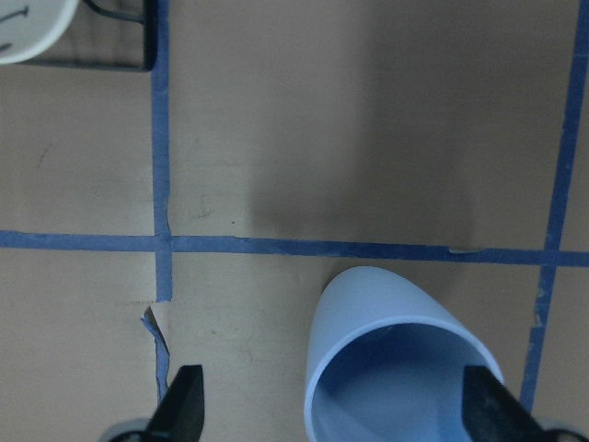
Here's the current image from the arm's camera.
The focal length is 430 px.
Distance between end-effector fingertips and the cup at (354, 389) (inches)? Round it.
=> 3 in
